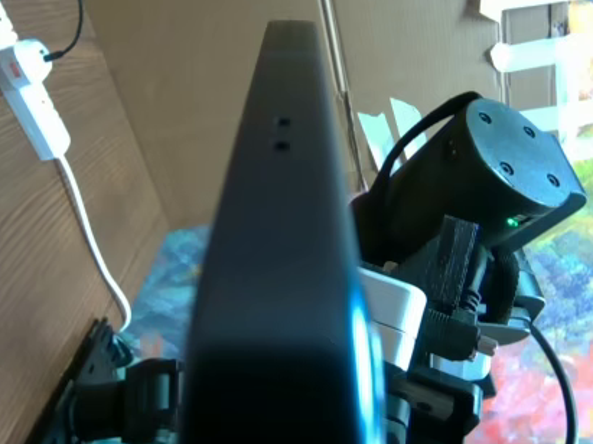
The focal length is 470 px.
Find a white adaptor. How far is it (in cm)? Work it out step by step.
Pixel: (18, 65)
Edges: (0, 87), (47, 60)
Span in the image = sqrt((47 - 0)^2 + (87 - 60)^2) = 54 px
True span: about 6.5 cm
Depth = focal length * true span / span in the image = 470 * 6.5 / 54 = 56.6 cm
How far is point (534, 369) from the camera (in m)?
1.246
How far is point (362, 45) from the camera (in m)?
0.888
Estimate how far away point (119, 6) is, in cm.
87.6
